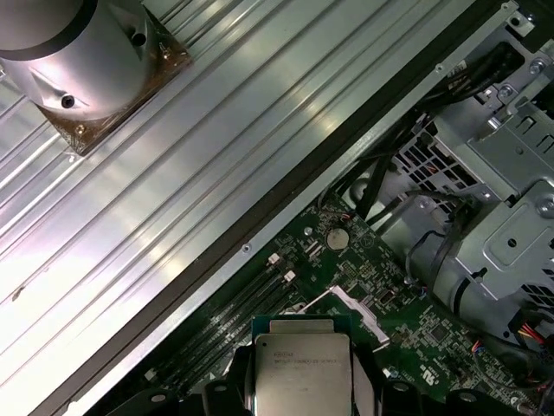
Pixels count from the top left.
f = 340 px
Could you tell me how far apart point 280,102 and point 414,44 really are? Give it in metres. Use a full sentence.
The vector from point 280,102 to point 414,44 has a length of 0.158 m.
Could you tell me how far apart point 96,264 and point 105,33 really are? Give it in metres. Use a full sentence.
The vector from point 96,264 to point 105,33 has a length of 0.220 m.
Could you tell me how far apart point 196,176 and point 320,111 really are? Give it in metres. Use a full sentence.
The vector from point 196,176 to point 320,111 has a length of 0.147 m.
